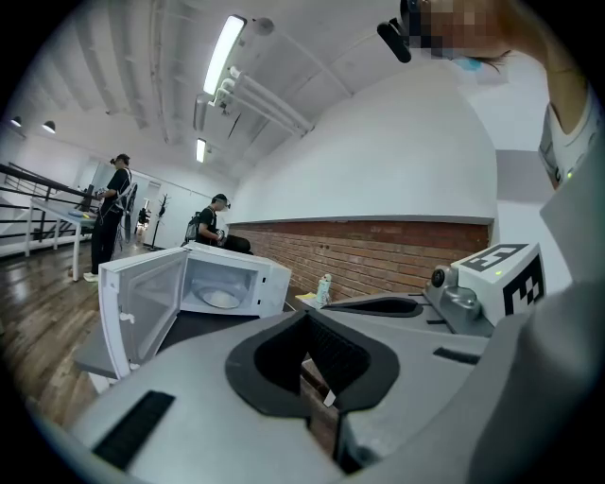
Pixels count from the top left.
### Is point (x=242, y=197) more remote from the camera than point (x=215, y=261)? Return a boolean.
True

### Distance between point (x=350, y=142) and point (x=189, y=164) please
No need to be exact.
Roughly 4.8 metres

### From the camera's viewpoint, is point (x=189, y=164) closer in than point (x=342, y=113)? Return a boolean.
False

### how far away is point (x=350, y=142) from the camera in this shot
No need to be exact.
Roughly 1.1 metres

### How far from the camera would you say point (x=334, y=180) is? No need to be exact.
Roughly 1.1 metres

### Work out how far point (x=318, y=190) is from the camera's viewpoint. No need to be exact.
Roughly 1.3 metres

